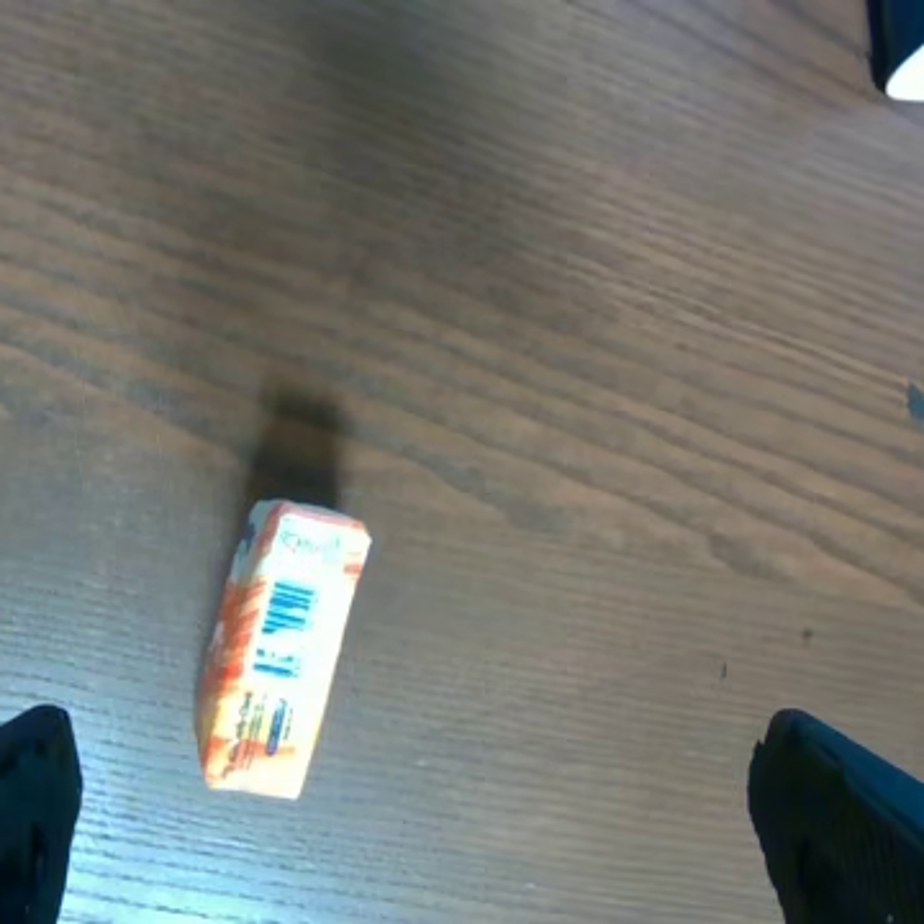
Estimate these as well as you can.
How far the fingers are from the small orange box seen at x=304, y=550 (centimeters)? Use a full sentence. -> The small orange box seen at x=304, y=550 lies roughly 12.5cm from the fingertips.
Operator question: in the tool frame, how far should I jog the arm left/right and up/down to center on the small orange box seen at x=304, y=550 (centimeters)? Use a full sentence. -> It's 2.7cm to the left and 4.4cm down in the gripper's frame.
